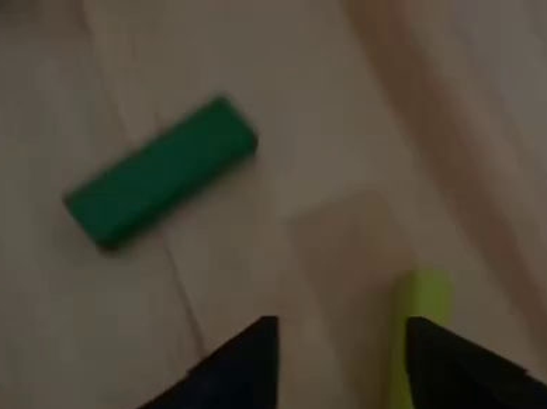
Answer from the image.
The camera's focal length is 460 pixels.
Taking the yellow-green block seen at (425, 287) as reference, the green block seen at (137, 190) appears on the left side in the photo.
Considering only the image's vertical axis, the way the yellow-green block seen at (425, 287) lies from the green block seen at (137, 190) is down.
